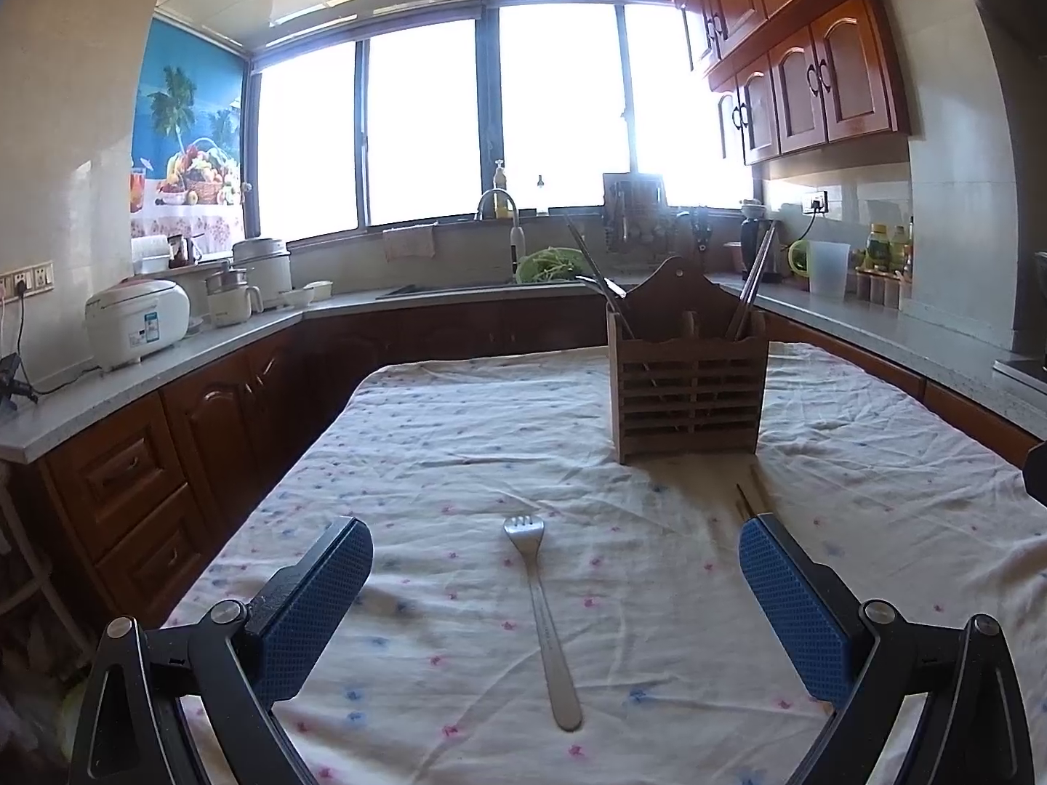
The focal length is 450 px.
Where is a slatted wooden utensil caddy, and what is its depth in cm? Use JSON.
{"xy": [683, 386], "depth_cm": 39.3}
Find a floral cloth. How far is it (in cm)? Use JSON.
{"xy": [421, 720], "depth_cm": 16.6}
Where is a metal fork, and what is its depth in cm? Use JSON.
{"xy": [526, 530], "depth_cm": 30.1}
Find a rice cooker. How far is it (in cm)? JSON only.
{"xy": [264, 258], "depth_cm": 148.5}
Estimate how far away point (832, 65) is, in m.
0.84
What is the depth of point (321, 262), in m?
1.86
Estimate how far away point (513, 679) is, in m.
0.19
